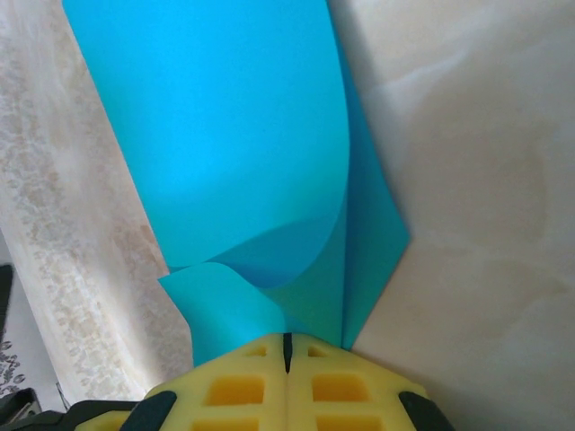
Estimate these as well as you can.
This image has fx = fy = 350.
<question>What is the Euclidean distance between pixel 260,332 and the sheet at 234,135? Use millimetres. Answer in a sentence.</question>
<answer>Pixel 260,332 and the sheet at 234,135 are 57 millimetres apart.</answer>
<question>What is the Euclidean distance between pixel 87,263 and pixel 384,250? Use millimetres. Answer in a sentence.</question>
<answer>Pixel 87,263 and pixel 384,250 are 212 millimetres apart.</answer>
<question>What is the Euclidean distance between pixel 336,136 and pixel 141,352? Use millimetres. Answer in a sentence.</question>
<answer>Pixel 336,136 and pixel 141,352 are 182 millimetres apart.</answer>
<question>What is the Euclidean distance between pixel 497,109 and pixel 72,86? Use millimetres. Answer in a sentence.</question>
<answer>Pixel 497,109 and pixel 72,86 are 167 millimetres apart.</answer>
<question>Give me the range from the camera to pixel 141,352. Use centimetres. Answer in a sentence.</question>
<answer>Pixel 141,352 is at a depth of 20 centimetres.</answer>
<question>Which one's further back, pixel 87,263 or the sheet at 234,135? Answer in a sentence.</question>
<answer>Given pixel 87,263 and the sheet at 234,135, the farther one from the lens is pixel 87,263.</answer>
